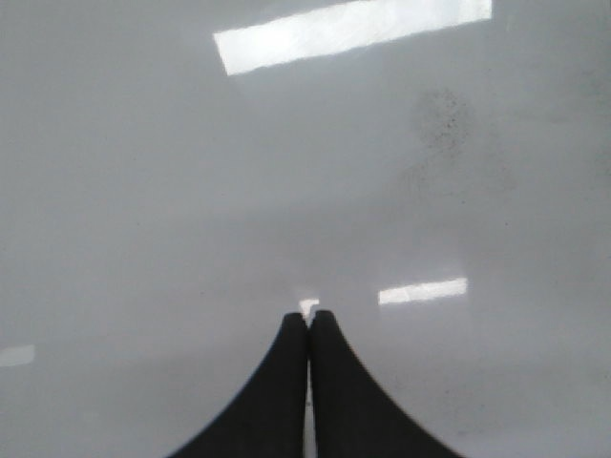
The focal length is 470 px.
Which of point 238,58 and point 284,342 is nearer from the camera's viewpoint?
point 284,342

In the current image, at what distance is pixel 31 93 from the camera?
22.5cm

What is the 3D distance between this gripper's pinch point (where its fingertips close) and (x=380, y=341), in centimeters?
9.0

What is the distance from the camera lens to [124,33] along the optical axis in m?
0.222

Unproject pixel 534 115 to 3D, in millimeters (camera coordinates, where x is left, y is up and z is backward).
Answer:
(-96, 44, -201)

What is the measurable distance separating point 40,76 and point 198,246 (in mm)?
113

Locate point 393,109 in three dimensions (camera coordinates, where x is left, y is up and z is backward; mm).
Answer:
(-37, 49, -207)

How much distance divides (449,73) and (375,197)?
2.47 inches

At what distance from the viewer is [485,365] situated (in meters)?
0.194

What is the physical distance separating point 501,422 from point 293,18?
0.195 m

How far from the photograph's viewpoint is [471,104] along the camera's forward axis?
20.4 centimetres

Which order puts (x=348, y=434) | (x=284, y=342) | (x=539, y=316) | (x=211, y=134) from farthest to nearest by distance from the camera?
(x=211, y=134) > (x=539, y=316) > (x=284, y=342) > (x=348, y=434)

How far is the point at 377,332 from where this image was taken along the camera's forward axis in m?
0.200

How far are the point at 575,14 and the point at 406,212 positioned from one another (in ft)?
0.366

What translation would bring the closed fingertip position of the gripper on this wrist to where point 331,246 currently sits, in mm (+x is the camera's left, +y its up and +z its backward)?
(-9, 20, -88)

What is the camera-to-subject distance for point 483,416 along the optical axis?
19.3 centimetres

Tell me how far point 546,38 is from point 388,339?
14.6cm

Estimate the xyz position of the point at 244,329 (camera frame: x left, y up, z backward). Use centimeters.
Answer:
(2.8, -4.9, -20.5)

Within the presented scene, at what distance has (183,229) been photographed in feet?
0.695

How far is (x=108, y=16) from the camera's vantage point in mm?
223

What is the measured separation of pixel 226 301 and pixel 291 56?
0.114 m

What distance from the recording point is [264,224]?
0.208 meters

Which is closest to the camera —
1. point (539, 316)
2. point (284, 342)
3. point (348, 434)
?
point (348, 434)

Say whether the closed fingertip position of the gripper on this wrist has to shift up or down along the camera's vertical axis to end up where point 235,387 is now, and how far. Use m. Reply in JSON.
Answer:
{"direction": "down", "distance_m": 0.042}

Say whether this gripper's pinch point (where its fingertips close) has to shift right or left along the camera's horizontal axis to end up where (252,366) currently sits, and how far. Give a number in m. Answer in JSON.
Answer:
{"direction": "left", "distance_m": 0.025}

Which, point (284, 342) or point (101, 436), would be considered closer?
point (284, 342)
